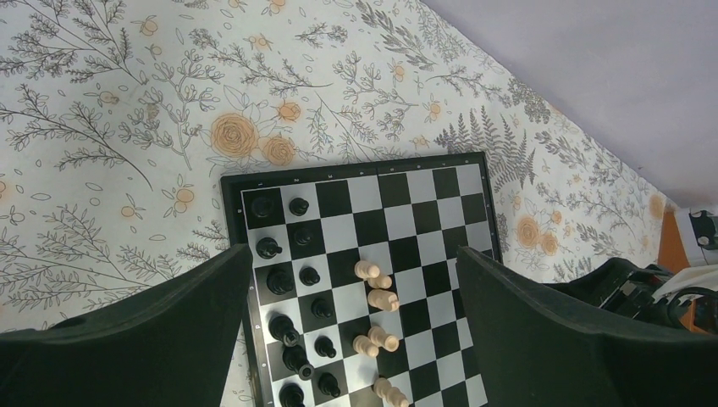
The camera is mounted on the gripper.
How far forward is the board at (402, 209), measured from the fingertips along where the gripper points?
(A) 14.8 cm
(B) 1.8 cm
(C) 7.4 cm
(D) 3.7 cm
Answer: A
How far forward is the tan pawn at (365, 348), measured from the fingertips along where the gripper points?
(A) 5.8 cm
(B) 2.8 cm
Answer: B
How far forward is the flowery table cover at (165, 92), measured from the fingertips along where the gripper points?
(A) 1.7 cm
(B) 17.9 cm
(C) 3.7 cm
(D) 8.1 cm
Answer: B
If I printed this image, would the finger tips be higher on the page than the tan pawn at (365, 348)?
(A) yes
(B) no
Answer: A
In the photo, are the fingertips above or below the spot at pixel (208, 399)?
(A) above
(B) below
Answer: A
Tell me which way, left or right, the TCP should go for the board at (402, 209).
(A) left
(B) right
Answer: B
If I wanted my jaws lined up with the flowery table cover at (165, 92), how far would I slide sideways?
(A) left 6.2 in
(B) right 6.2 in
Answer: A
